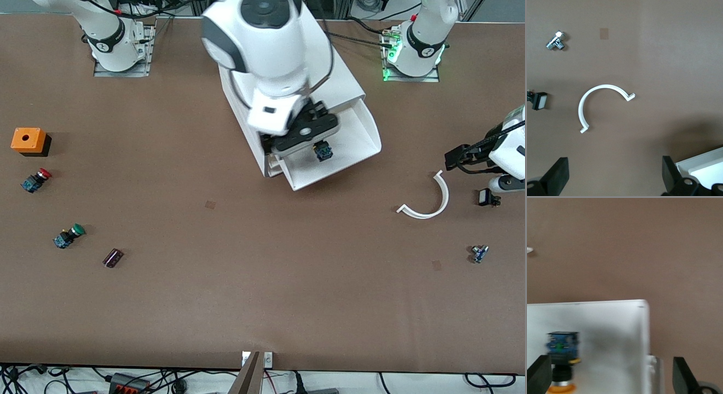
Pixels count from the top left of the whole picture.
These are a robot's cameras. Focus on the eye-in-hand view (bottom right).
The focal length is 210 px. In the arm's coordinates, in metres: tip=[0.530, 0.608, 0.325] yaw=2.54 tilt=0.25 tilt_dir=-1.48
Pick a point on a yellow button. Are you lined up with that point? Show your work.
Yellow button: pixel (563, 357)
Going straight down, the gripper lands at: (633, 334)
Offset right in the picture ~ -0.091 m
Offset up in the picture ~ -0.027 m
Picture right, in the arm's axes = (cos(yaw), sin(yaw)) = (cos(2.54), sin(2.54)) = (-0.824, 0.566)
Picture up, in the arm's axes = (-sin(yaw), cos(yaw)) = (-0.566, -0.824)
Move = offset right * picture right + offset up * picture up = -0.091 * (-0.824, 0.566) + (-0.027) * (-0.566, -0.824) = (0.090, -0.029) m
Goal = tip + move = (0.530, 0.608) + (0.090, -0.029) = (0.620, 0.579) m
Distance to move = sqrt(0.090**2 + (-0.029)**2) = 0.095 m
Lined up (within 0.02 m)? 0.095 >= 0.02, so no
